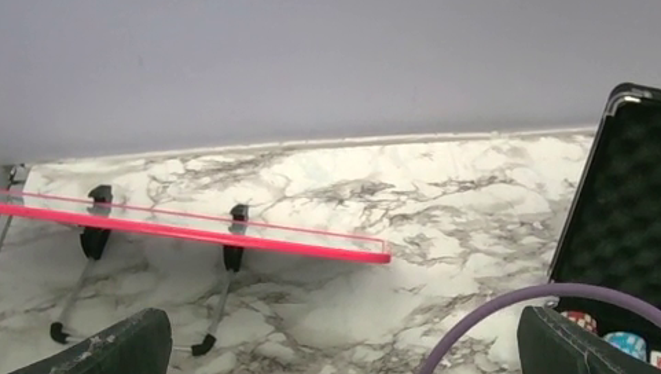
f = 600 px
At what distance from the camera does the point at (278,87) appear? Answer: 706 millimetres.
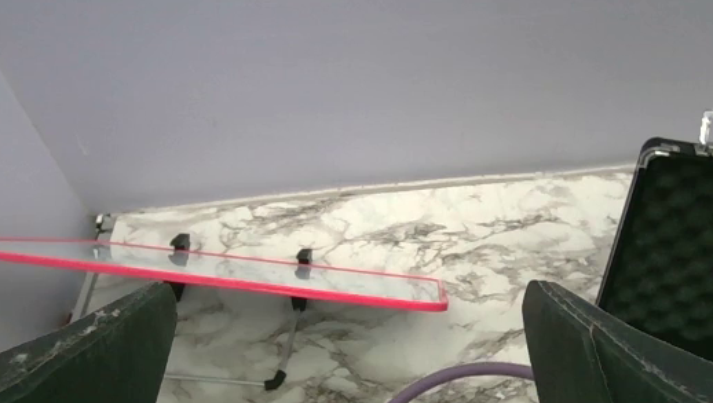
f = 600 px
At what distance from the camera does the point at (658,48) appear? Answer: 675 millimetres.
